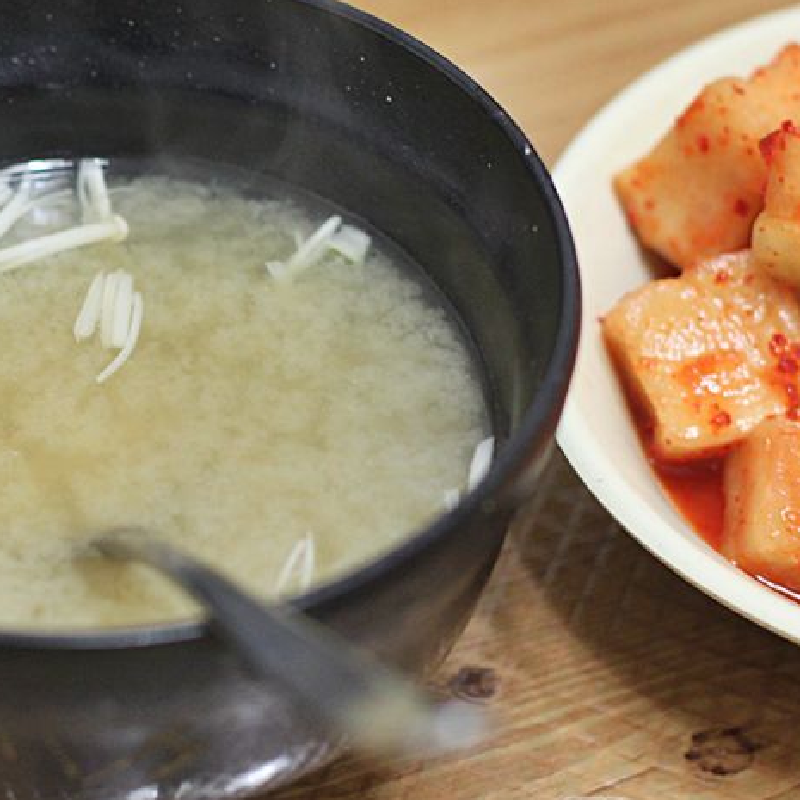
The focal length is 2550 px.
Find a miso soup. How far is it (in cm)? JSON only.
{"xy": [59, 444], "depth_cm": 31.5}
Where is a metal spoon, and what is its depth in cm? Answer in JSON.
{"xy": [313, 661], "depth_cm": 25.4}
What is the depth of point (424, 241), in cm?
33.3
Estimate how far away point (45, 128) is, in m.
0.354
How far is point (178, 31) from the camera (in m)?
0.337
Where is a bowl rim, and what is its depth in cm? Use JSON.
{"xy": [88, 639], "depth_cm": 25.9}
